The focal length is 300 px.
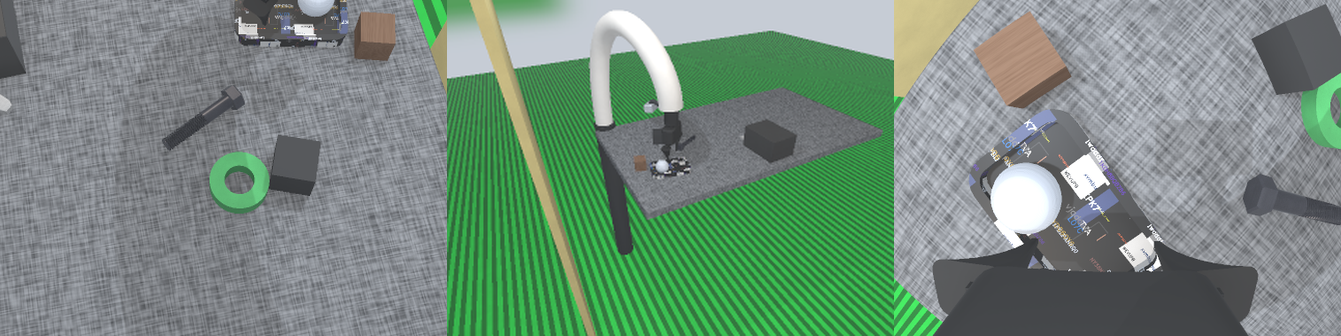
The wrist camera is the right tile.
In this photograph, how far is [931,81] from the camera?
0.183 meters

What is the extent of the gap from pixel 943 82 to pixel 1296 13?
279mm

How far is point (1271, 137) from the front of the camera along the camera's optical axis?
0.207 meters

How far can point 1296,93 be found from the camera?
20.4cm

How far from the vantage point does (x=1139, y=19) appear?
188 millimetres

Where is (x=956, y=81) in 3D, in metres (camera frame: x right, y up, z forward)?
(-0.112, 0.060, 0.184)

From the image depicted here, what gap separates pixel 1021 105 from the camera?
17.5 centimetres

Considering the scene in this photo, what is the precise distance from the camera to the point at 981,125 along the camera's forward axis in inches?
7.50

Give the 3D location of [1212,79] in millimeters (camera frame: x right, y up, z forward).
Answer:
(67, 60, 197)

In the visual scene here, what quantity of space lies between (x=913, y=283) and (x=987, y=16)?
224 millimetres

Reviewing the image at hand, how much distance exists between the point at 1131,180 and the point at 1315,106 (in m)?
0.146

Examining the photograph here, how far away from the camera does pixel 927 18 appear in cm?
41.2

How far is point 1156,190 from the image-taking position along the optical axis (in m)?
0.206

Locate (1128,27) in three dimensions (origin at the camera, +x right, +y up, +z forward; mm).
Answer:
(9, 93, 188)

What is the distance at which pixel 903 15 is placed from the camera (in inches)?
13.89
